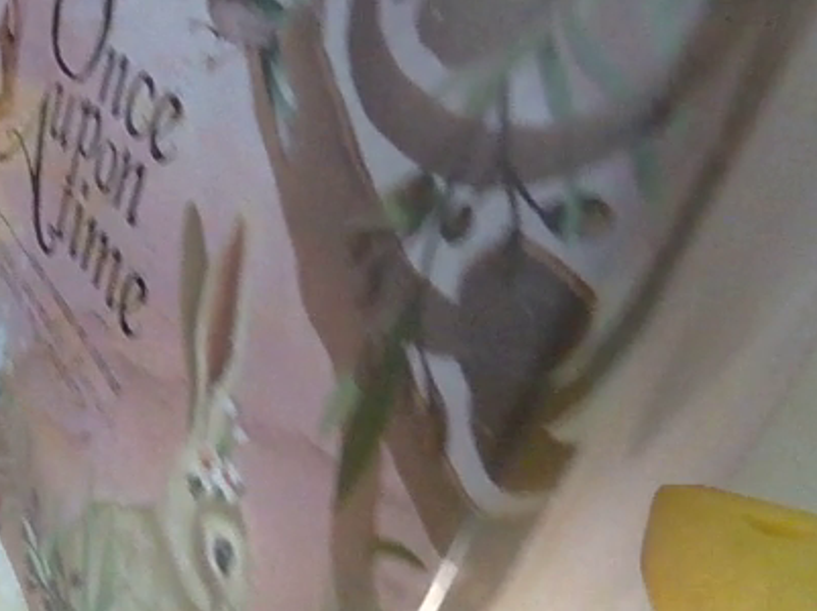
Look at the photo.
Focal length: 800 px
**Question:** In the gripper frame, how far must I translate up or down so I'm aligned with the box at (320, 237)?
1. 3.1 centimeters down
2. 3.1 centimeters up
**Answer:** 2.

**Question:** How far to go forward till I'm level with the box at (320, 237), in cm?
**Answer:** 1.4 centimeters.

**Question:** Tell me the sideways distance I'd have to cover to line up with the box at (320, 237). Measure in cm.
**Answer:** 0.2 centimeters right.

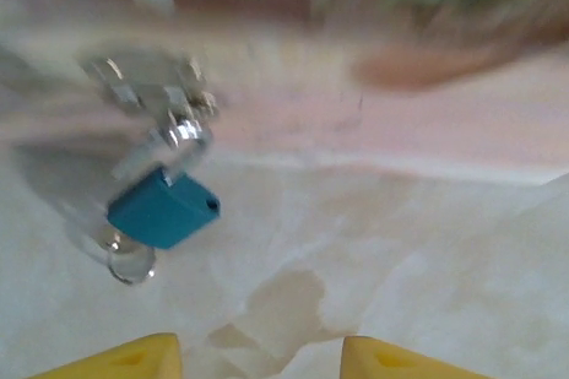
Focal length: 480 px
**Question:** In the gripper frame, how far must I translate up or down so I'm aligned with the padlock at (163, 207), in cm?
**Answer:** 0.7 centimeters up.

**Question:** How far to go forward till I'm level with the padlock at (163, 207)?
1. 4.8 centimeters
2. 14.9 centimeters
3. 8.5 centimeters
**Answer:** 1.

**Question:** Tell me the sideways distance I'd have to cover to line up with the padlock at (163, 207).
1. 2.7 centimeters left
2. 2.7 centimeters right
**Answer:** 1.

